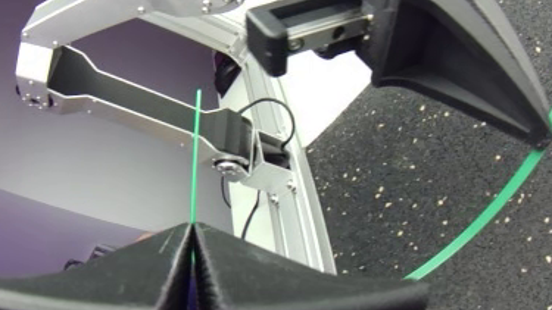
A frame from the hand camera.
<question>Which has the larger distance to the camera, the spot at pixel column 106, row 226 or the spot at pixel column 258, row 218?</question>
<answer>spot at pixel column 106, row 226</answer>
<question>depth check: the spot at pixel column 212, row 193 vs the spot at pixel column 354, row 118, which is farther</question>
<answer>spot at pixel column 212, row 193</answer>
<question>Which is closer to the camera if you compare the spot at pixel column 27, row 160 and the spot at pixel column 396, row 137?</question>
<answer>spot at pixel column 396, row 137</answer>
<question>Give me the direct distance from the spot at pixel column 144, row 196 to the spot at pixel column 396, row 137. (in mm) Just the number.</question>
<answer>1279</answer>
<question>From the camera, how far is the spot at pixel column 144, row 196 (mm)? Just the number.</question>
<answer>1417</answer>
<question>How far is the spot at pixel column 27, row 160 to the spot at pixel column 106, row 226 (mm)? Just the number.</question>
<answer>453</answer>
